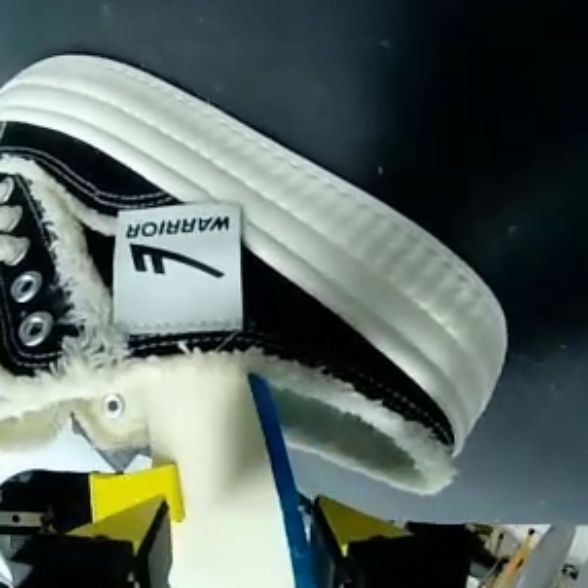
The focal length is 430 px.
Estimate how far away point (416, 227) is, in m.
0.105
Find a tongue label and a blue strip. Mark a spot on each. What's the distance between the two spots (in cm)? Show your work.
Tongue label: at (175, 251), depth ≈ 11.0 cm
Blue strip: at (276, 447), depth ≈ 10.3 cm
Offset across the image ≈ 5.5 cm
Depth offset = 11.0 - 10.3 = 0.7 cm
Distance = √(offset across the image² + depth offset²) = √(5.5² + 0.7²) = 5.5 cm
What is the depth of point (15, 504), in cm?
19.1
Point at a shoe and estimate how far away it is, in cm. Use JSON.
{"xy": [373, 332], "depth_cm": 10.0}
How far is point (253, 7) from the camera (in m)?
0.082
